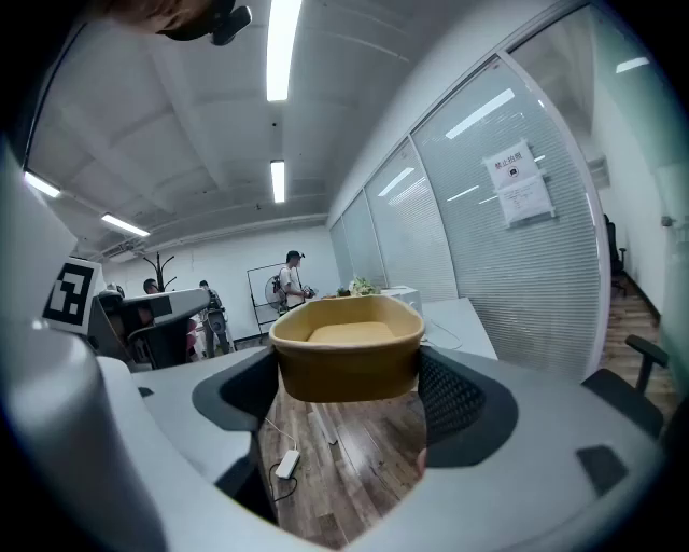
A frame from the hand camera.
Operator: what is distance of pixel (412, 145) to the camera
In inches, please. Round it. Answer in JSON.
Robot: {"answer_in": 51}
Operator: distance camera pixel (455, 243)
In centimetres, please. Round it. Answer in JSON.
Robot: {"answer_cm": 124}
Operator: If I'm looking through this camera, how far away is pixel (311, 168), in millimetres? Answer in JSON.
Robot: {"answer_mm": 3468}
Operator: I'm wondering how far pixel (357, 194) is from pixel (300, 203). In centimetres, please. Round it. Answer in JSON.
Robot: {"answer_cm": 254}
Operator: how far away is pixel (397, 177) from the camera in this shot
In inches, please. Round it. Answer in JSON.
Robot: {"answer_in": 66}
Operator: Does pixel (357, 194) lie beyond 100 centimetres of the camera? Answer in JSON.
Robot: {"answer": true}
